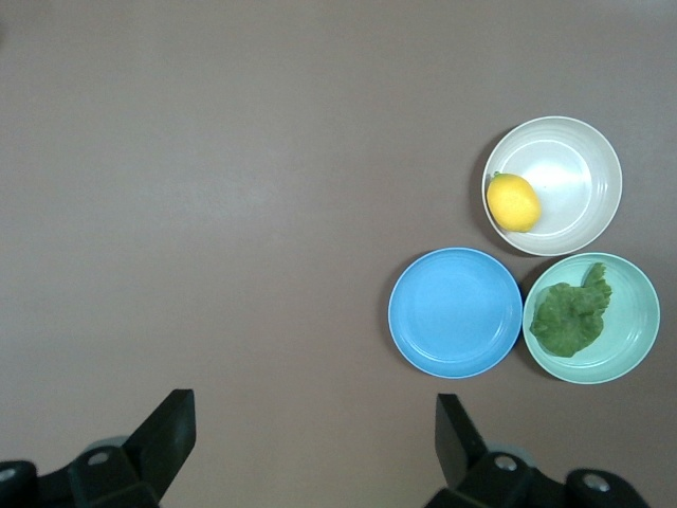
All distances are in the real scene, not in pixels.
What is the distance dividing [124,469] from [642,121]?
740 millimetres

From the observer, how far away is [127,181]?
63.1 centimetres

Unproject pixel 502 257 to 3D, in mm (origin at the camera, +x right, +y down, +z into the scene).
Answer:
(245, -1, 621)

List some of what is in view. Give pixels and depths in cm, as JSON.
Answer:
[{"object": "lemon", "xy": [514, 201], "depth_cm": 54.7}, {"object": "beige plate", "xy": [575, 159], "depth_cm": 59.6}, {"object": "lettuce", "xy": [571, 316], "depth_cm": 60.6}, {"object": "mint plate", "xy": [636, 339], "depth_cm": 60.9}]

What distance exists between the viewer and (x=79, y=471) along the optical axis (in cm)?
9.9

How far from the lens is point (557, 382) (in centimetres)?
63.4

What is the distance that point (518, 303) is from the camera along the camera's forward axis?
0.605 m

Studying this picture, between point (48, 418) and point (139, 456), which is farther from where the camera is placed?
point (48, 418)

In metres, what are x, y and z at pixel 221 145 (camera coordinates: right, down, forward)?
(-0.182, -0.171, 0.620)

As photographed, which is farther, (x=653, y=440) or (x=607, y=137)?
(x=653, y=440)

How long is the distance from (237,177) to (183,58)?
19.3cm

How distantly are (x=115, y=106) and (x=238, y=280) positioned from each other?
0.325 meters

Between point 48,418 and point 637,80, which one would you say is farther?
point 48,418

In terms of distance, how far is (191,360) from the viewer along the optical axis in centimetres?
65.5

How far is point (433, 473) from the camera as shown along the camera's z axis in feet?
2.153

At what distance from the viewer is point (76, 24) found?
0.611 metres

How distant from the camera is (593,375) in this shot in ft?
2.016

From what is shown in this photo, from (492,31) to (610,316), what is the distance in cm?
45.8
